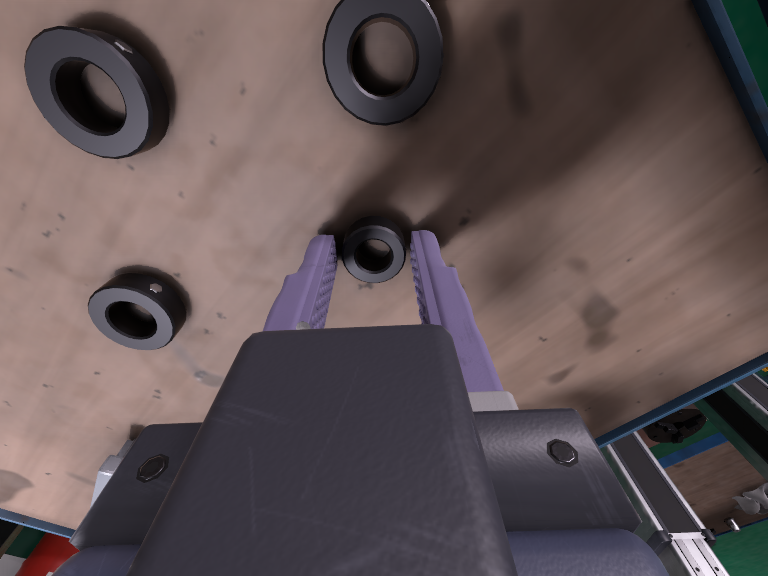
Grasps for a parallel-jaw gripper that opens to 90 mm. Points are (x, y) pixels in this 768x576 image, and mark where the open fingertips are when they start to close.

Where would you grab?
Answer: [[84, 267], [196, 341]]

